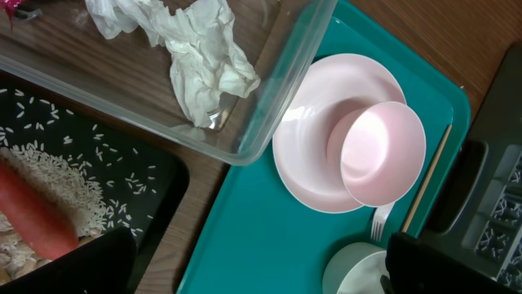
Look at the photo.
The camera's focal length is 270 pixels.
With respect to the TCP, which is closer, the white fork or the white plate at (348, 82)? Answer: The white plate.
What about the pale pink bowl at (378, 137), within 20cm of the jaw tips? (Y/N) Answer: N.
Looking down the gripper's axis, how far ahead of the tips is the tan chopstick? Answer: 28.6cm.
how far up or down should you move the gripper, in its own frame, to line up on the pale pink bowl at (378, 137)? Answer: Down: 6.6cm.
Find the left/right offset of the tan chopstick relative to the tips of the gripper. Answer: Right: 27.2cm.
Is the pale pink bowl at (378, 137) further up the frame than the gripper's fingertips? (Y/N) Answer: Y.
